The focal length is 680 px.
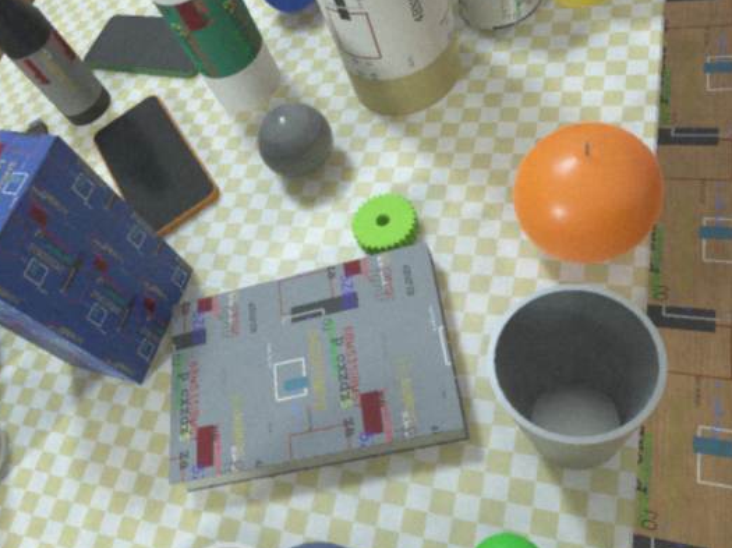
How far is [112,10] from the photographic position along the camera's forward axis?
0.703 metres

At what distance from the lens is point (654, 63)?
0.488 meters

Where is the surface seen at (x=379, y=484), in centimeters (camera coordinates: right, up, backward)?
(0.8, -12.3, -39.9)

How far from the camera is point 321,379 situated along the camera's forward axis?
414 mm

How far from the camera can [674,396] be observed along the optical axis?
3.653 feet

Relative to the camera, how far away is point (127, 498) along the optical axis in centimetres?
43.7

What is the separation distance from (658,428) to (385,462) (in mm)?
836

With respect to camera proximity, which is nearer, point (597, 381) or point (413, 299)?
point (597, 381)

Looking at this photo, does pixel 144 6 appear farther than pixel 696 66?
No

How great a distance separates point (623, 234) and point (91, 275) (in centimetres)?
31.3

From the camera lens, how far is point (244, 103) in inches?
22.47

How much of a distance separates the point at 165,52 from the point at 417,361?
410 mm

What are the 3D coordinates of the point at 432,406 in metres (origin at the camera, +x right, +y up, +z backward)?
(0.038, -0.075, -0.388)

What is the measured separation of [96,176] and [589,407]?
0.317m

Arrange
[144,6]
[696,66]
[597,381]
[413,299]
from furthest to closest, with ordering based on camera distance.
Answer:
[696,66]
[144,6]
[413,299]
[597,381]

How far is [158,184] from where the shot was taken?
1.813 ft

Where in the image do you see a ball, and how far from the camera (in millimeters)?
(294, 140), 479 millimeters

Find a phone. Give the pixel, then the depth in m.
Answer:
(155, 166), 0.564 m

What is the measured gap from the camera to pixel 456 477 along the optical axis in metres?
0.390

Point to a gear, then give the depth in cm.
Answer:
(385,223), 48.2 cm
